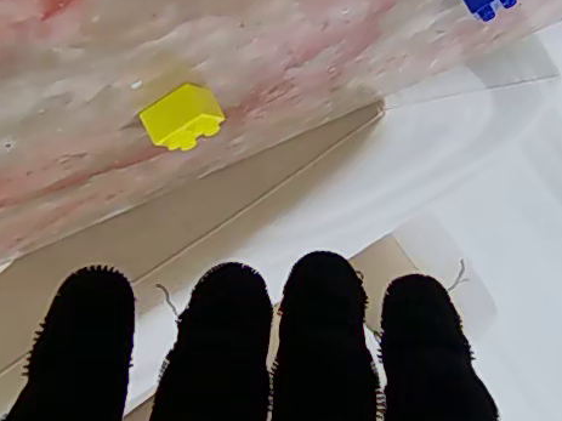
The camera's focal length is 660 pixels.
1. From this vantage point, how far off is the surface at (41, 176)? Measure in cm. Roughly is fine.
36 cm
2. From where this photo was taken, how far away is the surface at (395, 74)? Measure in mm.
554 mm
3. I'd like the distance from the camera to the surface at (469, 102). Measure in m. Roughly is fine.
0.69 m
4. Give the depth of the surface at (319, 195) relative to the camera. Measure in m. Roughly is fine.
0.60 m
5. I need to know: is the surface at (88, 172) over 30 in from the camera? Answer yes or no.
no
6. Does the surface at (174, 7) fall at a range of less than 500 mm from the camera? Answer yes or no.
yes
